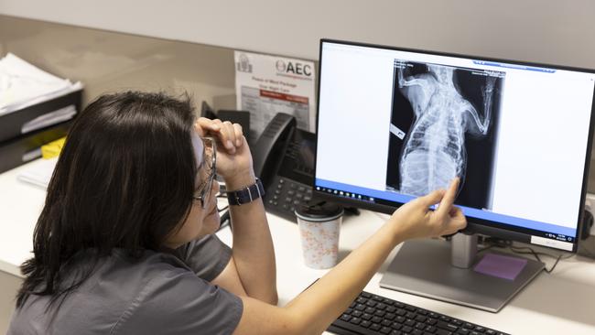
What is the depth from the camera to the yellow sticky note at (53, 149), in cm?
219.5
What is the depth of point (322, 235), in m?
1.56
